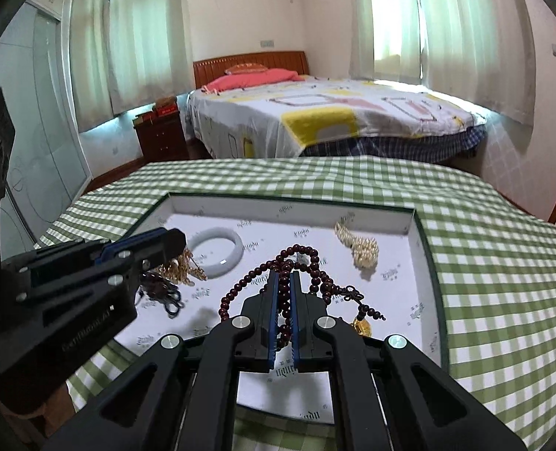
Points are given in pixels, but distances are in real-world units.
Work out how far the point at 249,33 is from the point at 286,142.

approximately 246.2 cm

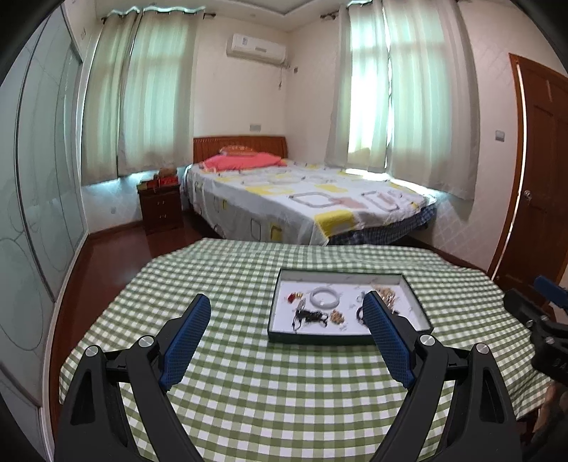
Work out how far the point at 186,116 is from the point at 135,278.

approximately 218.5 cm

